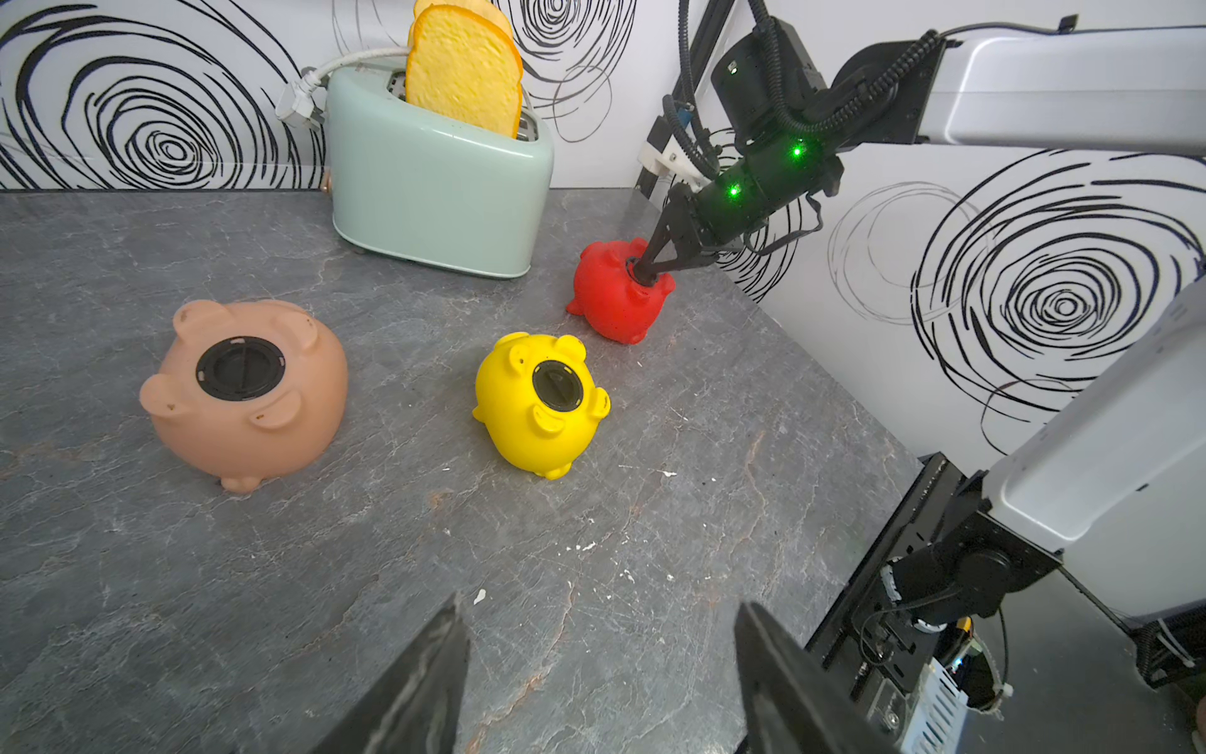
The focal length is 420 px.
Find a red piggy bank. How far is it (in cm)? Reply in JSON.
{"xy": [617, 305], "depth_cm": 49.2}
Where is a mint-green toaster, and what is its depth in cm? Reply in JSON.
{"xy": [437, 186], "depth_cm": 43.8}
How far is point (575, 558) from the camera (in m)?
0.360
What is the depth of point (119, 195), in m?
0.429
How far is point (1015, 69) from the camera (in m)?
0.261
